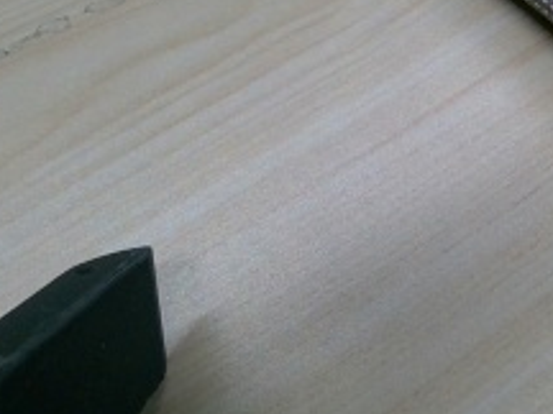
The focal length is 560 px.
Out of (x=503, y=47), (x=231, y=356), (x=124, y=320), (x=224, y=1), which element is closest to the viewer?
(x=124, y=320)

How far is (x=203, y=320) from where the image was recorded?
0.342 ft

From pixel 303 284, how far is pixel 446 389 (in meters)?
0.032

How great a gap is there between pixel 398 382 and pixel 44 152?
3.47 inches

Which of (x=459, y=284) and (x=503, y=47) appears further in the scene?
(x=503, y=47)

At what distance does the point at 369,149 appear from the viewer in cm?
11.6

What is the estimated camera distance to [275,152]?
119 mm

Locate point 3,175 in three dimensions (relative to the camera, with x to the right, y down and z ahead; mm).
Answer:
(-55, -6, 128)

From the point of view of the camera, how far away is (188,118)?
127mm

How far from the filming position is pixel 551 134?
110 mm

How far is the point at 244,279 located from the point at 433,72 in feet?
0.205

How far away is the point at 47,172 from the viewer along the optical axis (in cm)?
12.6

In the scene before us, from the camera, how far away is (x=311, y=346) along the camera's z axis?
9.8 centimetres

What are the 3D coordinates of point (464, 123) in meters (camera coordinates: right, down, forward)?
(0.040, -0.018, 0.115)

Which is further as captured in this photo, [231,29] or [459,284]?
[231,29]

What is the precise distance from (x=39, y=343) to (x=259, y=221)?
5.4 centimetres

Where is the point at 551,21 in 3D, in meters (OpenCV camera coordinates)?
(0.065, -0.044, 0.124)

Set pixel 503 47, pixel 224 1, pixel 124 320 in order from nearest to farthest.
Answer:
pixel 124 320, pixel 503 47, pixel 224 1

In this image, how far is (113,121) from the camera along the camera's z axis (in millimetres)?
130

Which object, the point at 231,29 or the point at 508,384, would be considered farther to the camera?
the point at 231,29

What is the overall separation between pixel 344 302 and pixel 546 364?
0.037 meters

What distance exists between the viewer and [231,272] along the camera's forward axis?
0.108 m
